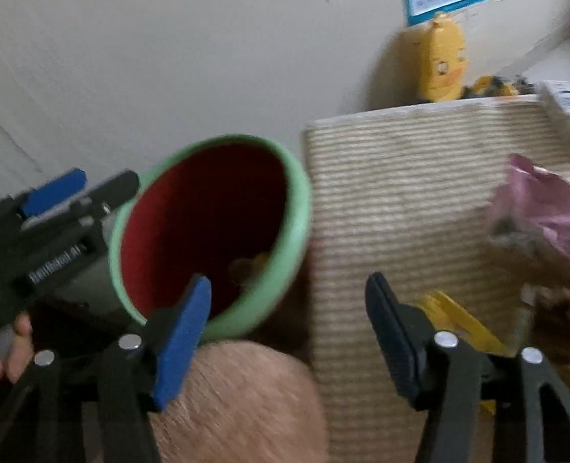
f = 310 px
(1) Which one is closer to the lens, the spot at (x=469, y=208) or the spot at (x=93, y=74), in this image?
A: the spot at (x=93, y=74) B: the spot at (x=469, y=208)
Solution: B
(2) Which one is closer to the lens, the spot at (x=459, y=152) or the spot at (x=217, y=387), in this image?
A: the spot at (x=459, y=152) B: the spot at (x=217, y=387)
Solution: B
(3) Which one is closer to the lens, the spot at (x=231, y=44) or the spot at (x=31, y=290), in this image?
A: the spot at (x=231, y=44) B: the spot at (x=31, y=290)
Solution: B
(4) How far away from the viewer does the spot at (x=297, y=452) sit?
A: 13.5 inches B: 2.9 inches C: 6.3 inches
Solution: C
